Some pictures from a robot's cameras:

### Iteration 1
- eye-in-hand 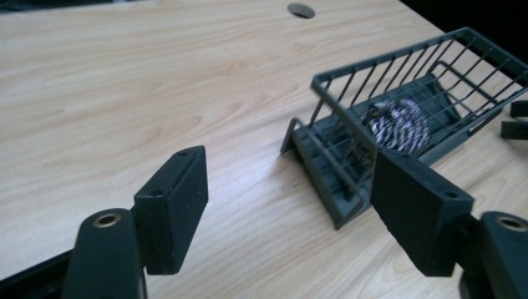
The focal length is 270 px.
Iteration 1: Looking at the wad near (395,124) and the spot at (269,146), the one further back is the spot at (269,146).
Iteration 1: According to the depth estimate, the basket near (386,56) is 0.23 m from the camera.

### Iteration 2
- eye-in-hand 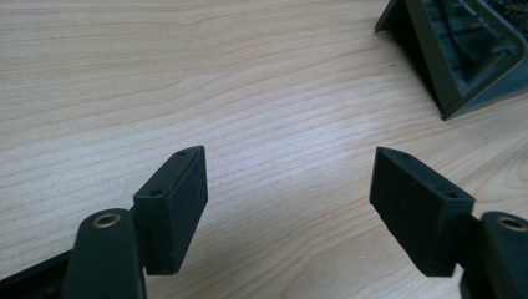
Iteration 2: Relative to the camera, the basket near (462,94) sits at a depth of 0.17 m.
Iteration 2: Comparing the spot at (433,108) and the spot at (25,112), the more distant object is the spot at (433,108).
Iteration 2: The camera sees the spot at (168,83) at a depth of 0.16 m.
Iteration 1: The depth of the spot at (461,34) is 0.29 m.
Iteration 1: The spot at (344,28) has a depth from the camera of 0.45 m.
